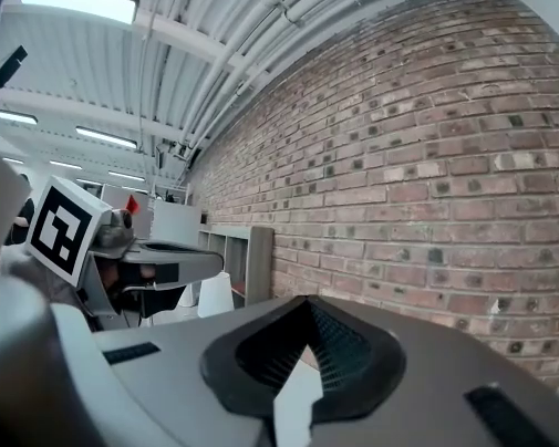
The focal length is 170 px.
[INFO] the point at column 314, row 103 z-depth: 28.2 inches
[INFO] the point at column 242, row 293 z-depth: 30.5 inches
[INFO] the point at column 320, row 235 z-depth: 24.3 inches
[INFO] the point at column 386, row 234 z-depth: 16.7 inches
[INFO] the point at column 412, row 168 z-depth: 14.7 inches
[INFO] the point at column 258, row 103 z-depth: 49.5 inches
